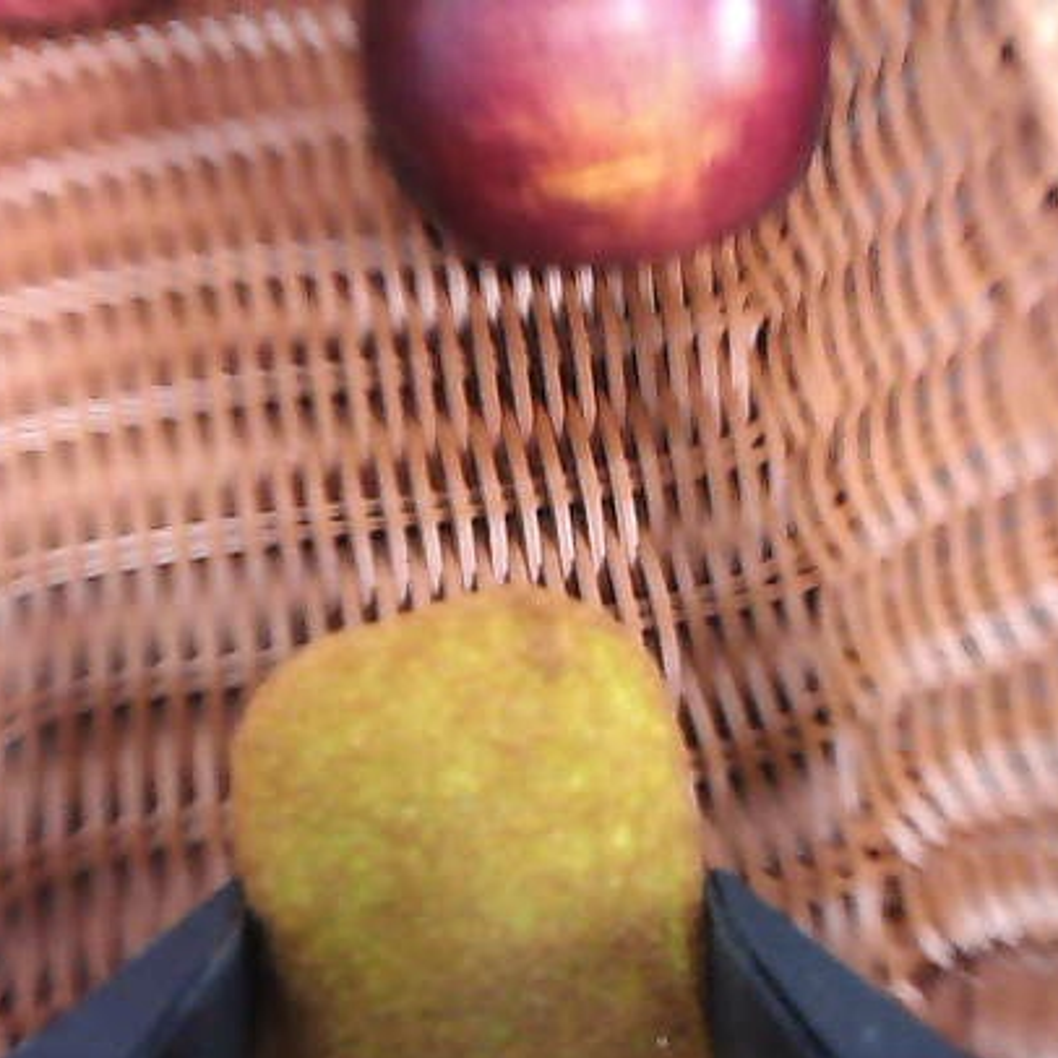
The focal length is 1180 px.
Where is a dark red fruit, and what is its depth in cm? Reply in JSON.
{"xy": [598, 105], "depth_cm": 15.1}
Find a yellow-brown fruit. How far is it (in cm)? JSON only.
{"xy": [478, 939], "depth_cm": 10.4}
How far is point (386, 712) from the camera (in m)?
0.112
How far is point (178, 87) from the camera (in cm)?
20.4
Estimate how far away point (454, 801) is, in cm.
10.7
